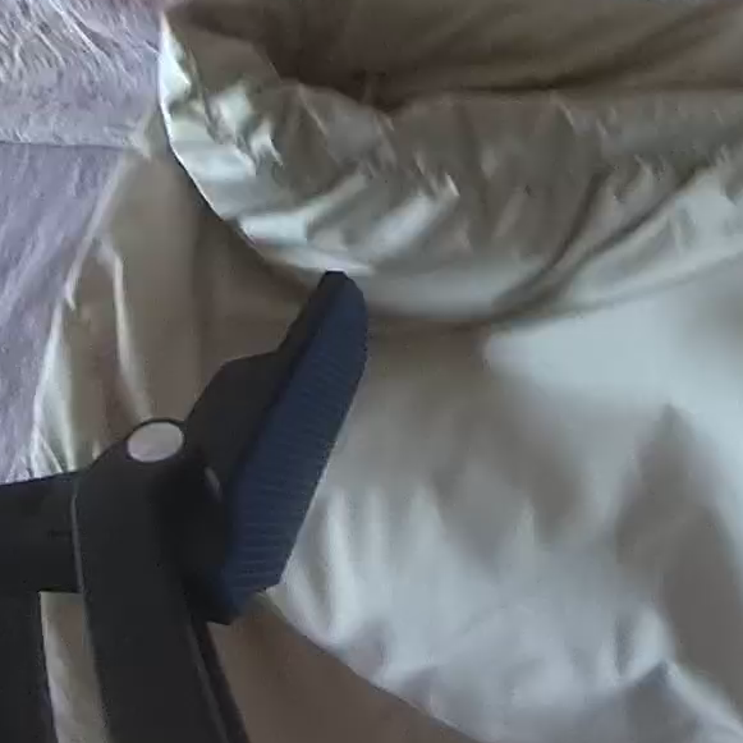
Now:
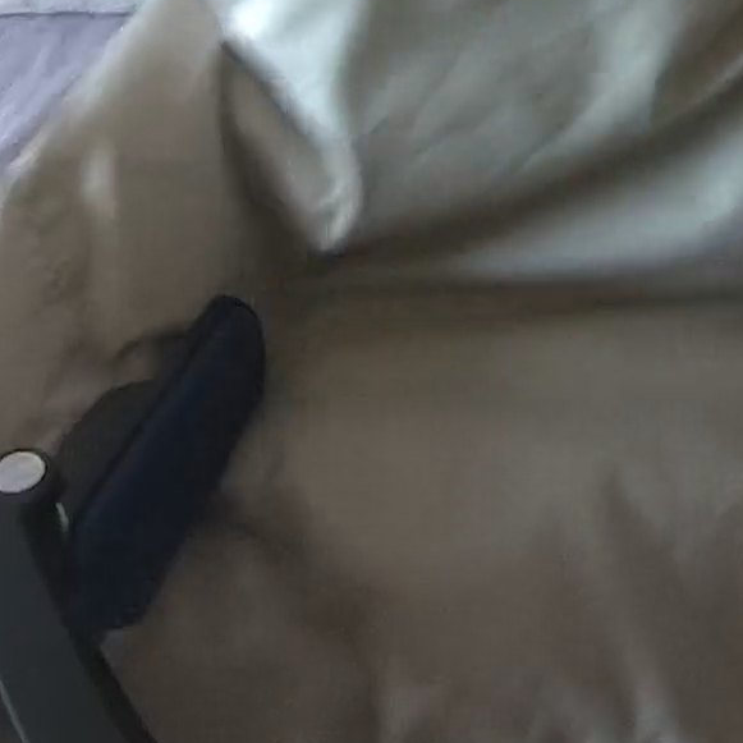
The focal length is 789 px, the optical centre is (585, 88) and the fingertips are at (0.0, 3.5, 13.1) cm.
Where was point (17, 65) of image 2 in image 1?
[54, 186]
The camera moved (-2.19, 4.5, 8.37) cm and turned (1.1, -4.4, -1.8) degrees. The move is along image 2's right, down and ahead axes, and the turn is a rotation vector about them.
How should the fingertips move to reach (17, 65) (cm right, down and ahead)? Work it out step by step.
In image 1: (54, 186)
Lens distortion: too large to triangulate
Estimated depth: about 19.3 cm
Right of the camera: about -17.2 cm
Down from the camera: about -0.7 cm
Offset = (right, down, depth) - fingertips = (-17.2, -0.7, 19.3) - (0.0, 3.5, 13.1) = (-17.2, -4.2, 6.2) cm
Would the fingertips close on that exact spot? no
